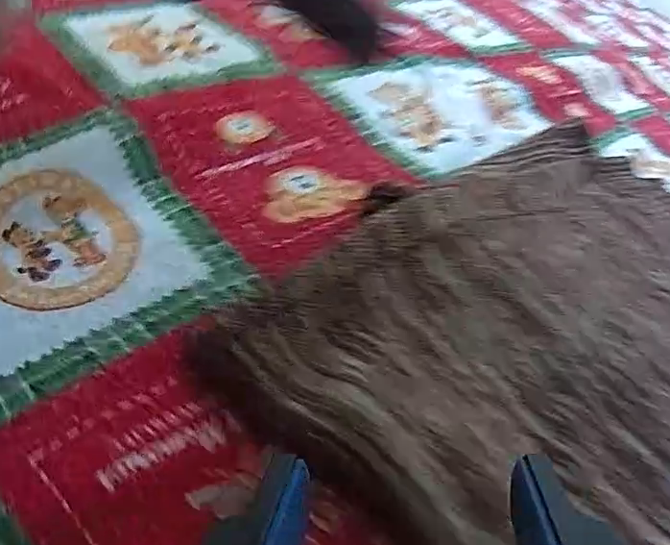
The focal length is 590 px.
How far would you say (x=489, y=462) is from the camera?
121mm

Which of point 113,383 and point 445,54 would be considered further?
point 445,54

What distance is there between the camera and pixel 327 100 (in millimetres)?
217

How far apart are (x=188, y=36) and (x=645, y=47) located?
1.483 feet

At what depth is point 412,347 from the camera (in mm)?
140

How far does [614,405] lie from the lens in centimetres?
14.4

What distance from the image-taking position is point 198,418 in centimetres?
11.4

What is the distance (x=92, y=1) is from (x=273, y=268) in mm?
169

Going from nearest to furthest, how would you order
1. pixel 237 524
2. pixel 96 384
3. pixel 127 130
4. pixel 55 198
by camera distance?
pixel 237 524 < pixel 96 384 < pixel 55 198 < pixel 127 130

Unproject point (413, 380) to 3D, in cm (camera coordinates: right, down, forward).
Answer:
(1.8, 2.5, 13.2)

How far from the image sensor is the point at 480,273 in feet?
0.543

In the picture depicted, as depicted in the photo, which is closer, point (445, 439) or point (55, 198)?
point (445, 439)

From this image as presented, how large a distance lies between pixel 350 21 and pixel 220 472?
9.8 cm

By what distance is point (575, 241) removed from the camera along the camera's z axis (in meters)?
0.195

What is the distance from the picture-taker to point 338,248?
15.7cm

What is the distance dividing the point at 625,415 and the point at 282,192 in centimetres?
11.6

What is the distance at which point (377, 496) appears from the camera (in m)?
0.108

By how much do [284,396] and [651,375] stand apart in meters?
0.112

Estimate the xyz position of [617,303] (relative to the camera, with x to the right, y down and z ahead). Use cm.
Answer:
(9.2, 0.9, 17.6)

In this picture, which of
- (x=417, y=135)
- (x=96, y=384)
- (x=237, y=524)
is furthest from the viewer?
(x=417, y=135)

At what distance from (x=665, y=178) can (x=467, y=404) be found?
212 millimetres

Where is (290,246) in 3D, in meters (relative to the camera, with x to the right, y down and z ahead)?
(-0.012, -0.007, 0.157)

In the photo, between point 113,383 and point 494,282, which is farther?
point 494,282
